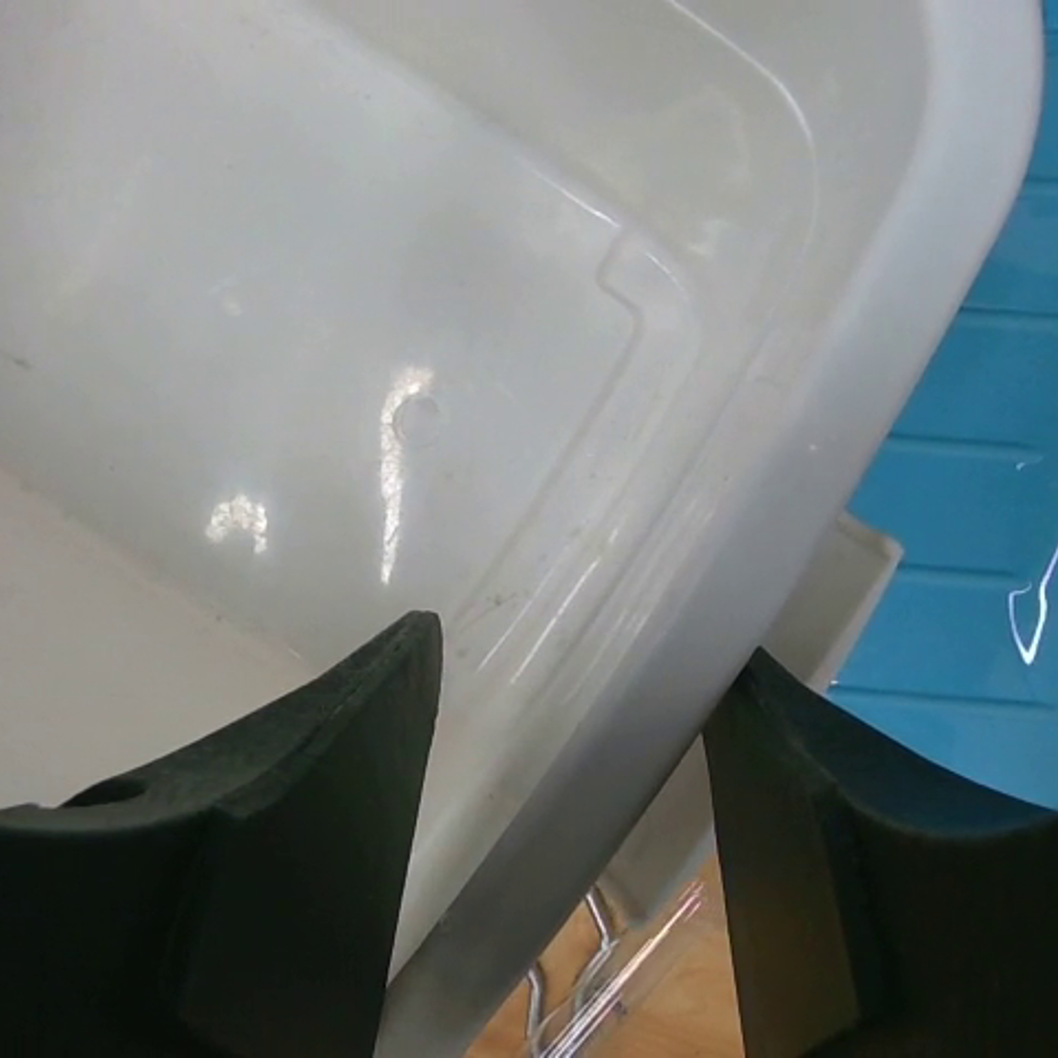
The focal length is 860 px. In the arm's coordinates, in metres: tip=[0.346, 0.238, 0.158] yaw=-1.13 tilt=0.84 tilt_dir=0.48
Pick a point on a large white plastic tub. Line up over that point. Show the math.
Large white plastic tub: at (519, 318)
Going straight down, the gripper lands at: (599, 573)
Error right in the picture ≈ -0.027 m
Error up in the picture ≈ 0.085 m
Picture right, in the arm's axes = (cos(yaw), sin(yaw)) = (cos(-1.13), sin(-1.13)) = (0.427, -0.904)
Picture up, in the arm's axes = (-sin(yaw), cos(yaw)) = (0.904, 0.427)
Move = error right × picture right + error up × picture up = -0.027 × (0.427, -0.904) + 0.085 × (0.904, 0.427) = (0.065, 0.061) m
New position = tip + move = (0.346, 0.238) + (0.065, 0.061) = (0.411, 0.299) m
Length of the move = √(0.065² + 0.061²) = 0.089 m
Lined up to begin with (within 0.02 m)? 0.089 ≥ 0.02, so no
